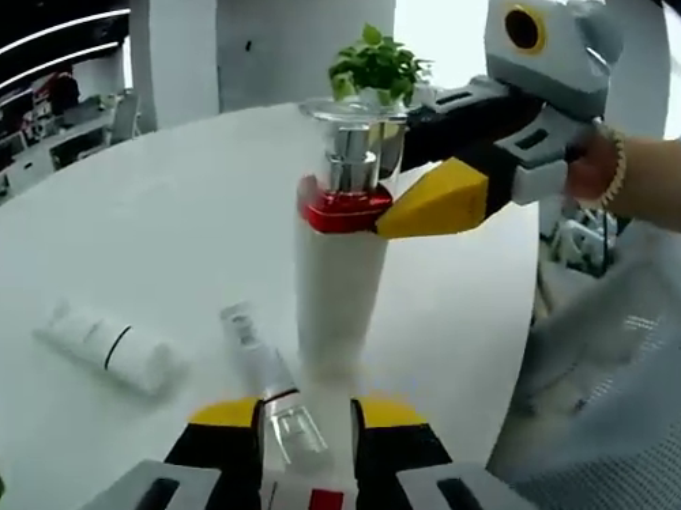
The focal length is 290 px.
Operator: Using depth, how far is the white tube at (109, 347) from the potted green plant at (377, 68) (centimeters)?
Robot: 103.4 cm.
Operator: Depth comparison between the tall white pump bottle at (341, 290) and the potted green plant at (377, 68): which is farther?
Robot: The potted green plant.
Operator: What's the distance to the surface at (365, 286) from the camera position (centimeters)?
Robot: 13.8 cm.
